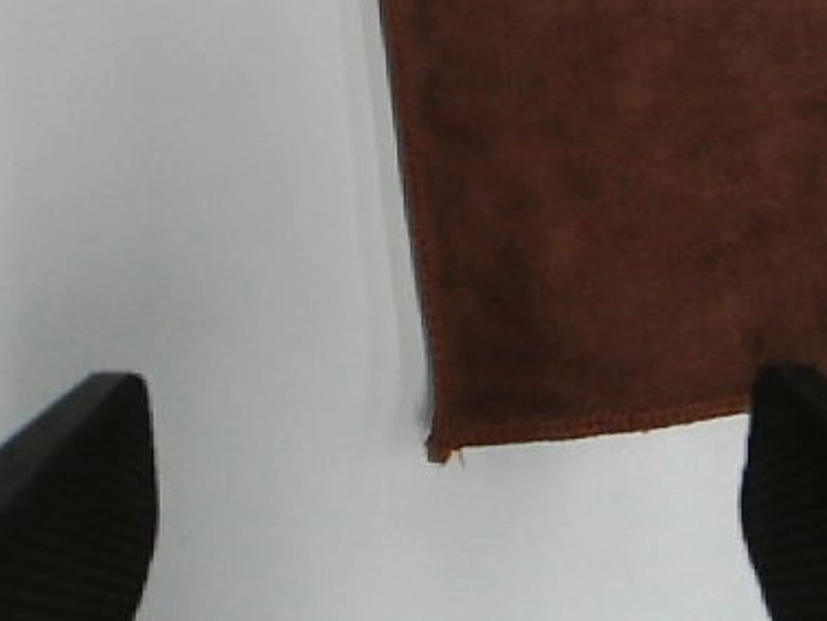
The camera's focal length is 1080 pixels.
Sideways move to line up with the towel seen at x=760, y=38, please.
Right by 9.0 centimetres
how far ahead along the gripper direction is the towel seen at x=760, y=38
Roughly 19.2 centimetres
